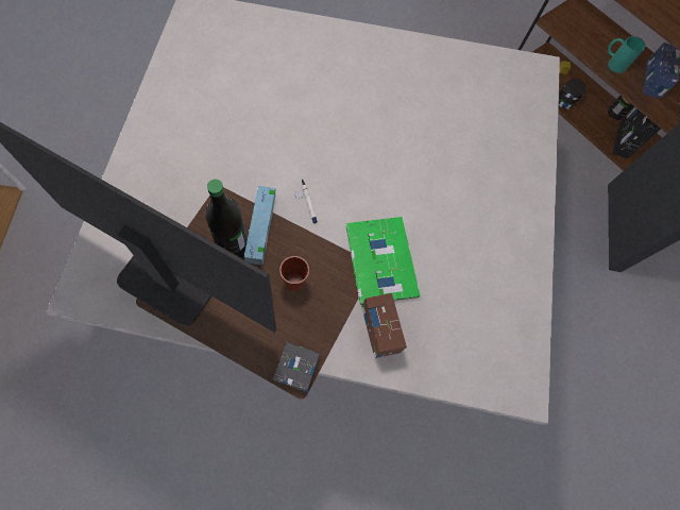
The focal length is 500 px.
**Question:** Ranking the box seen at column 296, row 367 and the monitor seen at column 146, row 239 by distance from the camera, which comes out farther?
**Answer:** The box

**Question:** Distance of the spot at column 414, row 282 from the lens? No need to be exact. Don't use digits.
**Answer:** One hundred twenty-one centimetres

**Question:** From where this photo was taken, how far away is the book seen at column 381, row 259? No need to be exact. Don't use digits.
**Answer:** One hundred twenty-three centimetres

